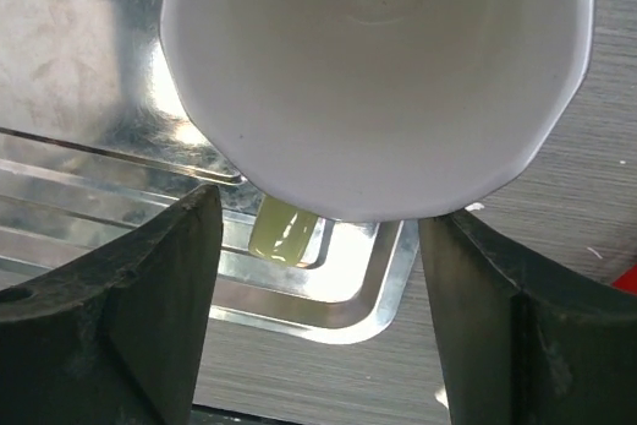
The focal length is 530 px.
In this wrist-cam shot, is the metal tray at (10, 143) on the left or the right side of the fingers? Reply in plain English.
From the hand's current position, the metal tray at (10, 143) is to the left.
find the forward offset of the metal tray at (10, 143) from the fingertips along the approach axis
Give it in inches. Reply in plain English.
The forward distance from the fingertips along the gripper's axis to the metal tray at (10, 143) is 3.4 in.
